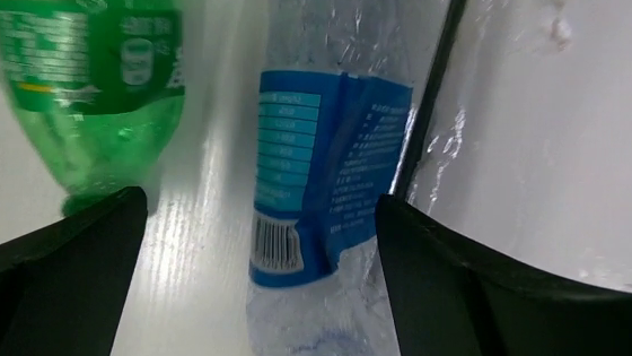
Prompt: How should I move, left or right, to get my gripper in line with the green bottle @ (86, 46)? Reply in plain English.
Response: It's left for the green bottle @ (86, 46).

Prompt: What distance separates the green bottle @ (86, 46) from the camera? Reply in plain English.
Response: About 0.125 m.

